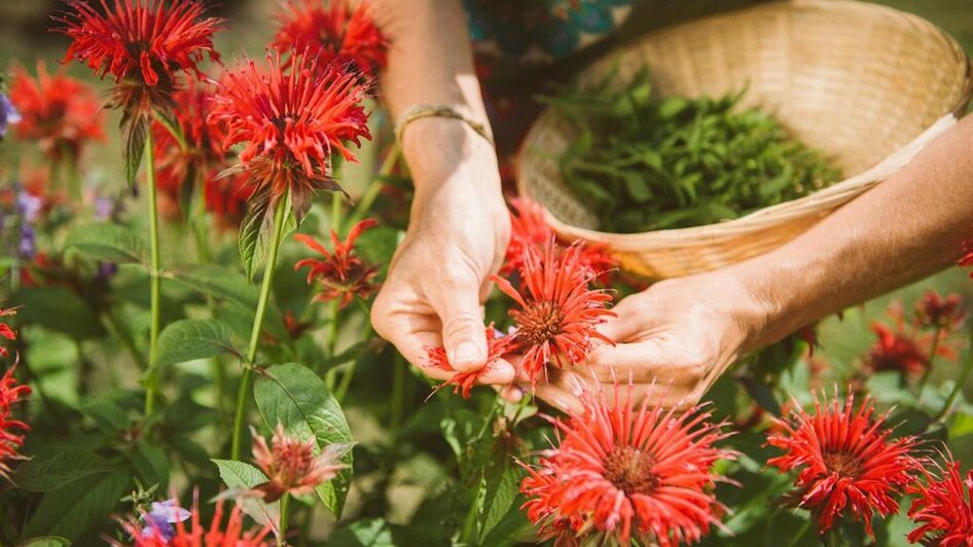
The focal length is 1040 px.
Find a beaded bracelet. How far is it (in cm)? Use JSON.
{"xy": [437, 113], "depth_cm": 70.5}
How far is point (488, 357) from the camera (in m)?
0.535
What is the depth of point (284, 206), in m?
0.521
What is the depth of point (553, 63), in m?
0.962
